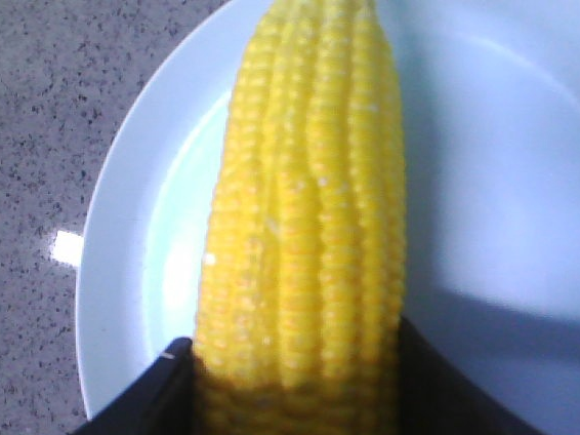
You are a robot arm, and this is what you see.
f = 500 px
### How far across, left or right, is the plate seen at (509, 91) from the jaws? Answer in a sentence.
Taken left-right from the claw, the plate is located 2.1 inches right.

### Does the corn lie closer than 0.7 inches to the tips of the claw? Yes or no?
no

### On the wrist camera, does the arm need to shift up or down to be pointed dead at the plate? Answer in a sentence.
To point right at the plate, the image-frame shift for the gripper is up.

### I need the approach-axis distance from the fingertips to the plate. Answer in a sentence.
In the pointing direction, the distance still to close between the jaws and the plate is 1.4 inches.

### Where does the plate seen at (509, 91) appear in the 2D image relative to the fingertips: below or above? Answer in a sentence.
In the 2D image, the plate seen at (509, 91) is above the fingertips.

